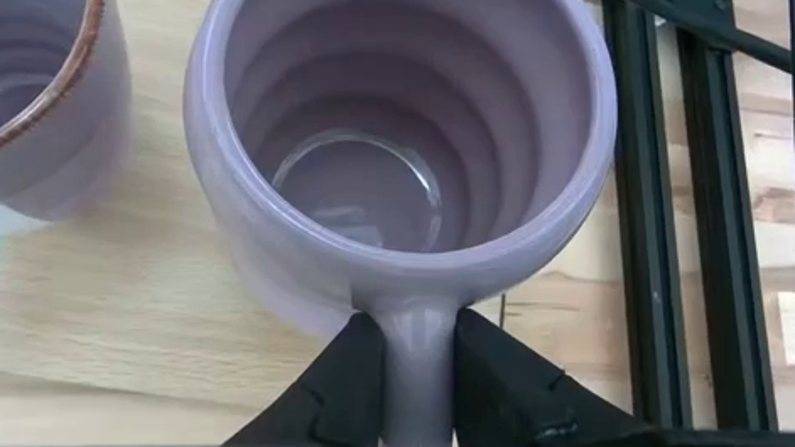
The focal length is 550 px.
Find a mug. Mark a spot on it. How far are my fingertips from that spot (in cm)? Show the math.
Where the fingertips would meet: pixel (404, 331), depth ≈ 10.9 cm
Mug: pixel (400, 88), depth ≈ 15.7 cm
Ahead = object depth − fingertip depth = 15.7 − 10.9 = 4.8 cm
Right of the fingertips ≈ 0.4 cm
Down from the fingertips ≈ -6.1 cm
Straight-line distance = √(ahead² + right² + down²) = √(4.8² + 0.4² + (-6.1)²) = 7.8 cm
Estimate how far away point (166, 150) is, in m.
0.215
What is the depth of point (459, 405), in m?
0.087
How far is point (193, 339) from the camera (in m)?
0.205
